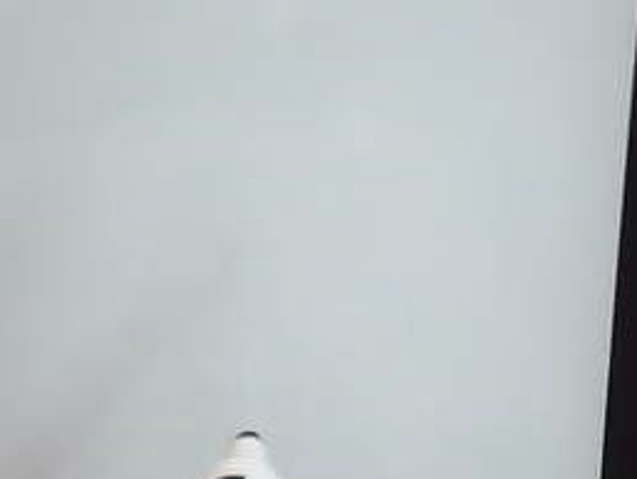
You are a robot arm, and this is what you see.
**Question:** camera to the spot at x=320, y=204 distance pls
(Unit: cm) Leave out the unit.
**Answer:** 30.2

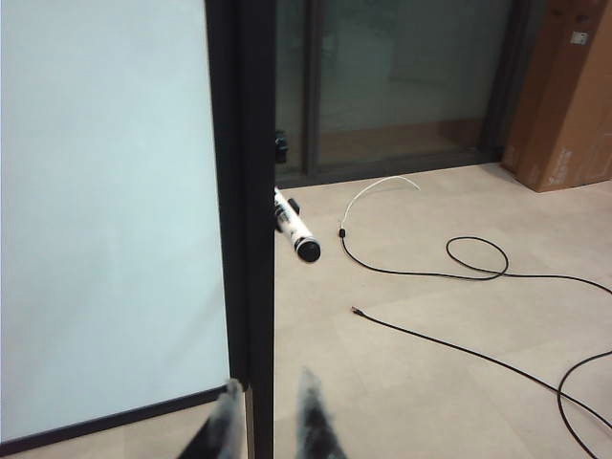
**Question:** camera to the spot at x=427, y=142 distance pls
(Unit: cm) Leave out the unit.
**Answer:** 240.4

